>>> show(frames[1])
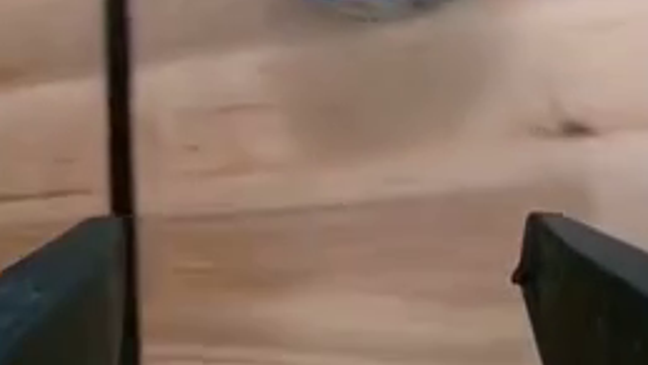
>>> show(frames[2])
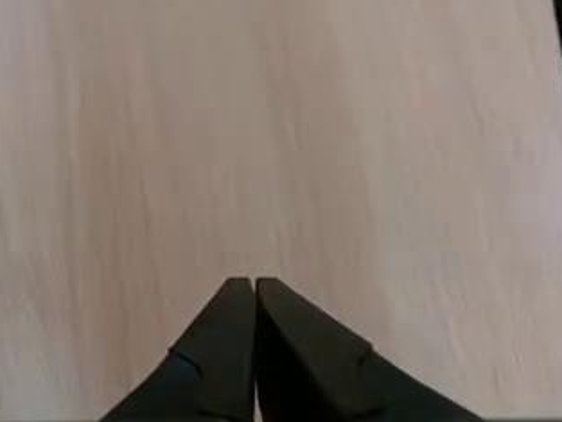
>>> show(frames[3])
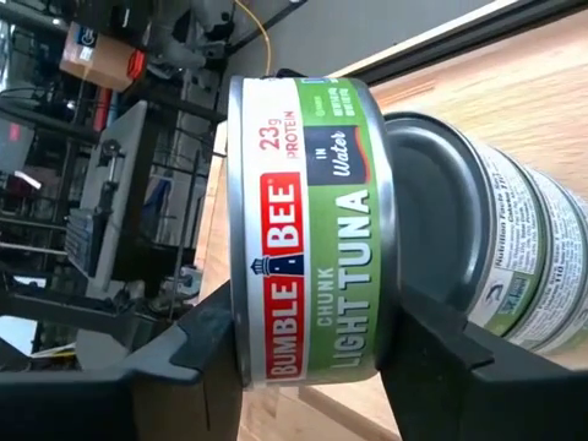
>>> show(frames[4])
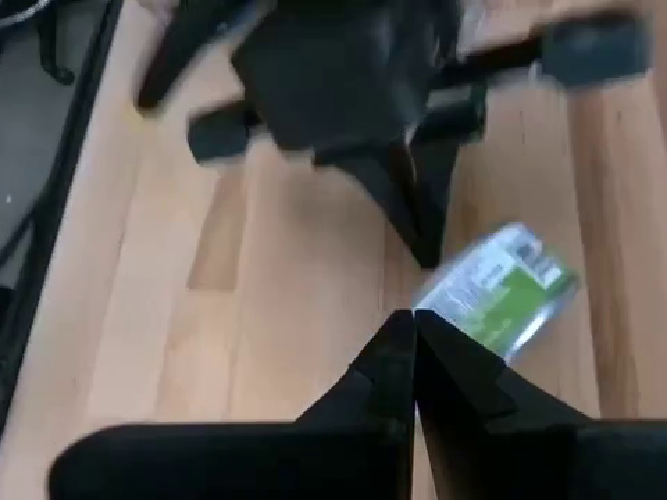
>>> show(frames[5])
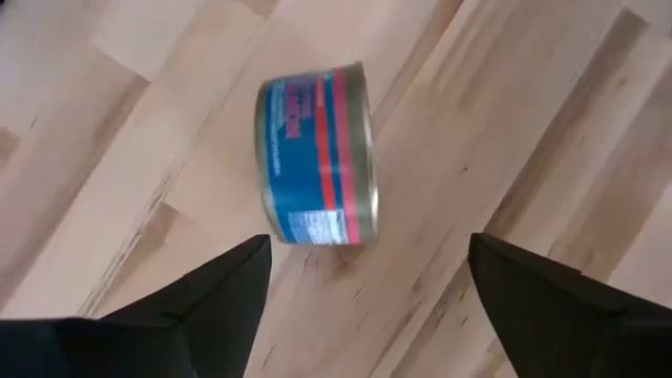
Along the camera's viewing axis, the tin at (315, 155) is 12.4 cm out.
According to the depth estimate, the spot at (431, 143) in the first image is 27.5 cm from the camera.
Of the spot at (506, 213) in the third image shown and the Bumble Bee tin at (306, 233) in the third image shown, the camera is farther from the spot at (506, 213) in the third image shown.
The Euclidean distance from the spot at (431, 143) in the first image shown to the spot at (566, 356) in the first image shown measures 18.0 cm.
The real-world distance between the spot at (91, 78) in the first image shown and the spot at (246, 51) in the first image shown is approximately 6.8 cm.
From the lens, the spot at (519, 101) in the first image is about 26.8 cm away.
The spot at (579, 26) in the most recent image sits 21.3 cm from the camera.
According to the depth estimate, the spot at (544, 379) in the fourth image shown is 19.4 cm from the camera.
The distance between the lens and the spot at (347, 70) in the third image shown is 54.5 cm.
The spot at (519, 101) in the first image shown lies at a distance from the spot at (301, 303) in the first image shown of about 10.0 cm.
